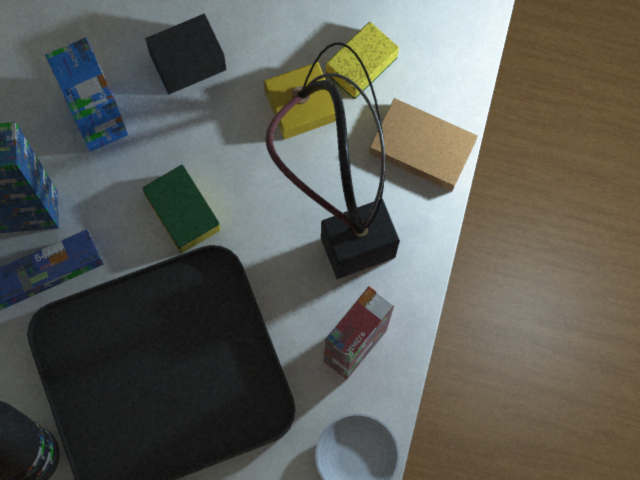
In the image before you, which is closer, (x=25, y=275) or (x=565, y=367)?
(x=25, y=275)

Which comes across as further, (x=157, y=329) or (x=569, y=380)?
(x=569, y=380)

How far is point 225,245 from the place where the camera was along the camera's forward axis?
1.96m

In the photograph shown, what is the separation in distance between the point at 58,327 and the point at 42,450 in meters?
0.22

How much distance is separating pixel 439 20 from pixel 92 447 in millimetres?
799

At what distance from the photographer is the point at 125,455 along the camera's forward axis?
188.2 cm

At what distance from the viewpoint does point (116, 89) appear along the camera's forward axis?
2019 mm

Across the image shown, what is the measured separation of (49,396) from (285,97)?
1.752 feet

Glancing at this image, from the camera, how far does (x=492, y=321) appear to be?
2578 mm

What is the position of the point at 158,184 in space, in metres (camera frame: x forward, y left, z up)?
(1.944, 0.228, 0.078)

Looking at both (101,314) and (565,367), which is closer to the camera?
(101,314)

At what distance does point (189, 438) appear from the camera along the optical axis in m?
1.89

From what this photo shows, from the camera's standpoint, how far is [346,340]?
1.75 meters

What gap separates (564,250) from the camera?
2.61 m

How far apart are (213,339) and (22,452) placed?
0.36m

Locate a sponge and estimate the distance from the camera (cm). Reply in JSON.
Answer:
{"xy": [181, 208], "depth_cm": 193.6}

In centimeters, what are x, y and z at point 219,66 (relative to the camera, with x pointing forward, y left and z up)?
(200.3, 14.6, 25.2)

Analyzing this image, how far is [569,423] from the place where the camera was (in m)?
2.53
